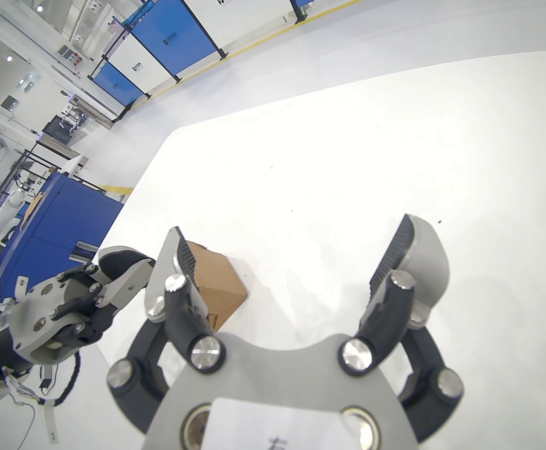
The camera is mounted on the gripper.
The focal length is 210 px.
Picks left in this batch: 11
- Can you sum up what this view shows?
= A two-fingered gripper is open over a white table with a brown cardboard box by its left finger, another robot gripper at the left, and blue and white panels in the background.
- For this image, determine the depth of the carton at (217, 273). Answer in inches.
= 9.5
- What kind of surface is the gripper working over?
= A smooth white tabletop
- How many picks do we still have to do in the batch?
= There are 11 picks left in the batch.
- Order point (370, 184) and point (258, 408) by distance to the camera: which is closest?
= point (258, 408)
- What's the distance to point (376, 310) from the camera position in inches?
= 2.7
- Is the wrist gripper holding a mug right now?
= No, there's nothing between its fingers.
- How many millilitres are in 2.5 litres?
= 2.5 litres is 2500 millilitres.
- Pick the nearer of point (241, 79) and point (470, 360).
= point (470, 360)
